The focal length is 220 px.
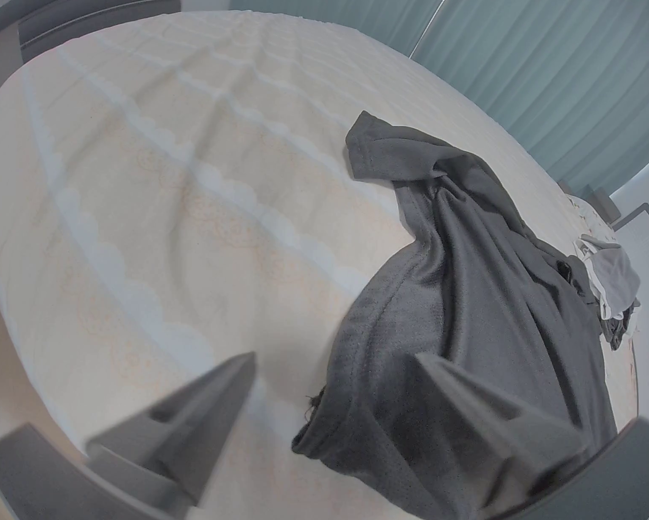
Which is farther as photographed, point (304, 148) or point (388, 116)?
point (388, 116)

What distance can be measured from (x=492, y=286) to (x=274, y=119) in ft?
0.77

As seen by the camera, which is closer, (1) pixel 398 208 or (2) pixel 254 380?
(2) pixel 254 380

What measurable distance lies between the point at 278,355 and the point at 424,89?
2.164 feet

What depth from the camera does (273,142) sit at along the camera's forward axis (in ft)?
0.50

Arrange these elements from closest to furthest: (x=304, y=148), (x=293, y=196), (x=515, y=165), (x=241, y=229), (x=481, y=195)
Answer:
(x=241, y=229) → (x=293, y=196) → (x=304, y=148) → (x=481, y=195) → (x=515, y=165)

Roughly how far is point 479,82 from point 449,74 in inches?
7.52

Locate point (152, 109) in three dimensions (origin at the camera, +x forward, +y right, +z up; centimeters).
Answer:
(12.7, -14.1, 11.9)

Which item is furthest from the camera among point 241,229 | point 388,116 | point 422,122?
point 422,122

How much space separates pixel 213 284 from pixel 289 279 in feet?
0.12

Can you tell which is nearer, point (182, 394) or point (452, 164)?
point (182, 394)

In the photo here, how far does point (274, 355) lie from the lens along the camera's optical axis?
90mm

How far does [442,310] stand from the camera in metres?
0.14

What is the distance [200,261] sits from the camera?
9.7 centimetres

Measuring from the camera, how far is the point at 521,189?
0.35 m

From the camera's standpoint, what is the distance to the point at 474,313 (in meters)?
0.14

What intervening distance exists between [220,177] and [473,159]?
0.727ft

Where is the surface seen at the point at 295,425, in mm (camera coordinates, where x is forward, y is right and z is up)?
(80, -13, -70)

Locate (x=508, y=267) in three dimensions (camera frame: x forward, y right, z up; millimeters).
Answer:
(165, 170, -8)

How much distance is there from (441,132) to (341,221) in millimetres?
308

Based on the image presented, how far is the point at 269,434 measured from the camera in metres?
0.07

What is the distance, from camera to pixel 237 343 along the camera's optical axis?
0.09m

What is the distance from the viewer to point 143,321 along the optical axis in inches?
3.05
